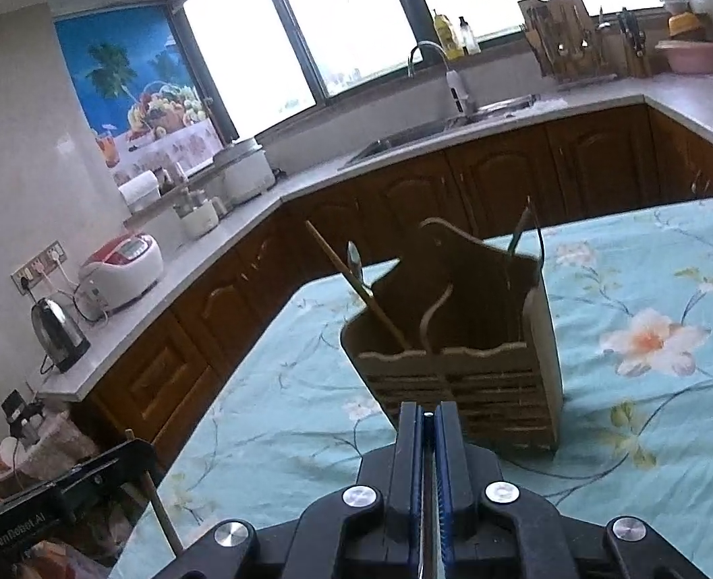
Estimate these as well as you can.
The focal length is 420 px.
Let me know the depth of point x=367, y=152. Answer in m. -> 1.771 metres.
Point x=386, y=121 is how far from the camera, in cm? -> 191.1 centimetres.
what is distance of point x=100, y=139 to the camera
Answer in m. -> 1.607 metres.
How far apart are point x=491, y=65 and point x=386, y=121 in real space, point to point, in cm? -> 57.8 centimetres.
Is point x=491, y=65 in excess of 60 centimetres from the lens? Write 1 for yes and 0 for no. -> 1
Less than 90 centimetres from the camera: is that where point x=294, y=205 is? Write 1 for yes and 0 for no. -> 0
